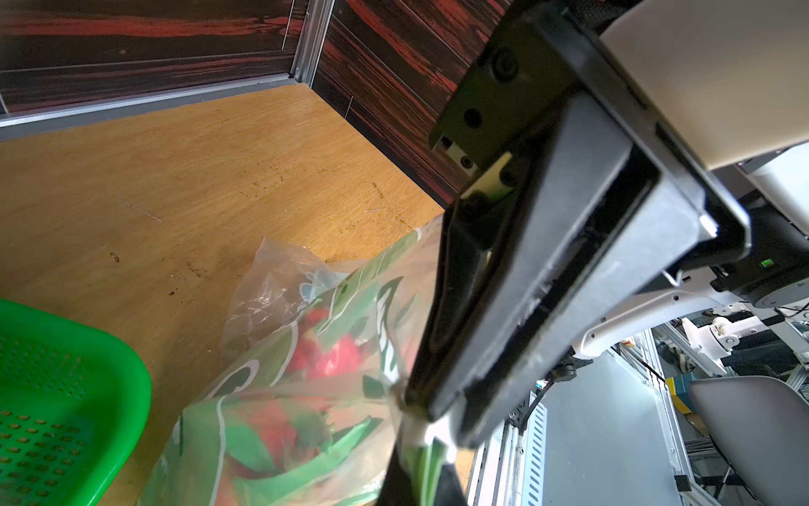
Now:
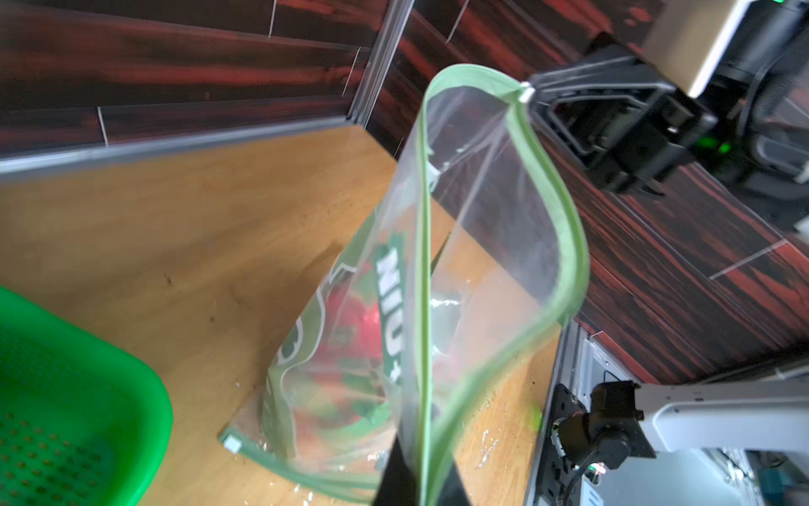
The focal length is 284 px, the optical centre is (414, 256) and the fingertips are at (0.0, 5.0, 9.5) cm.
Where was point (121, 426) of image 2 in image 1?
[99, 398]
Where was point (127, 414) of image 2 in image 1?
[103, 383]
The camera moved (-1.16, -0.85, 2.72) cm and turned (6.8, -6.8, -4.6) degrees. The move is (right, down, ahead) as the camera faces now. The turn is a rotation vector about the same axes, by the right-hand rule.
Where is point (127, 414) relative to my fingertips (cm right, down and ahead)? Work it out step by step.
Same point in image 1: (103, 383)
Lens distortion: small
Corrected for the turn = (103, 383) rotated by (-6.8, 6.8, 4.6) degrees = (146, 385)
Parallax in y = 385 − 414 = -29 px
Pixels from centre = 385 − 256 = 129 px
Depth = (focal length × move down − pixels from centre × move ahead) ÷ parallax = (284 × (-0.85) − 129 × 2.72) ÷ (-29) = (-241.4 − 350.88) ÷ (-29) = -592.28 ÷ (-29) = 20.4 cm
Right of the camera ≈ -20.7 cm
Down from the camera ≈ 10.7 cm
From the fingertips = (right, down, depth) − fingertips = (-20.7, 10.7, 20.4) − (0.0, 5.0, 9.5) = (-20.7, 5.7, 10.9) cm
Would the fingertips close on that exact spot? no
